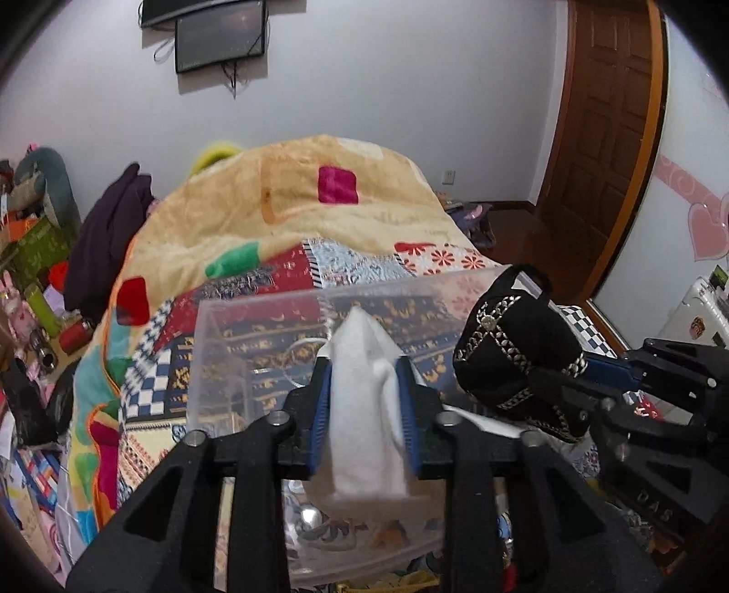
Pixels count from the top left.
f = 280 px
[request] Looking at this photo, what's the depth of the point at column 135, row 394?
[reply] 0.172 meters or so.
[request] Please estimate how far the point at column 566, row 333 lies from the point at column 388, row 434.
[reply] About 0.100 meters apart.
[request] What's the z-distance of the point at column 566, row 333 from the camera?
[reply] About 0.113 meters.
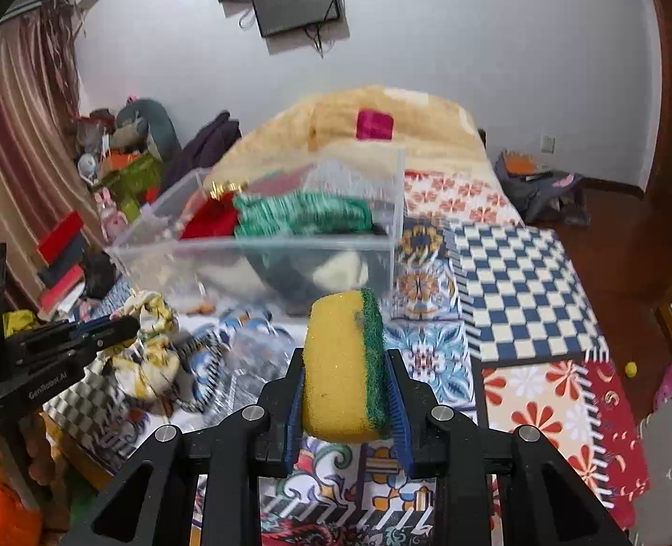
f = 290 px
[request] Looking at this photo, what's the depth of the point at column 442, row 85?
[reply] 1.153 meters or so.
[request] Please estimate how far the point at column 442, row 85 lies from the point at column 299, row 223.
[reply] About 1.403 meters apart.
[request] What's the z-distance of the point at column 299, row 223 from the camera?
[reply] About 0.216 meters.
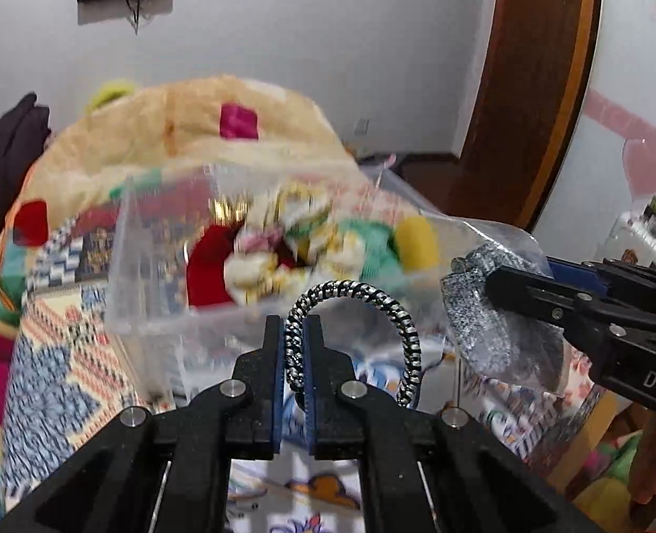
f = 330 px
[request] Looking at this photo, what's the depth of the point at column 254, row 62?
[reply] 1.235 meters or so.
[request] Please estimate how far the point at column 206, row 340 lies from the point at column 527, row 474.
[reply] About 0.150 meters apart.
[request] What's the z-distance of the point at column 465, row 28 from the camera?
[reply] About 1.537 meters.
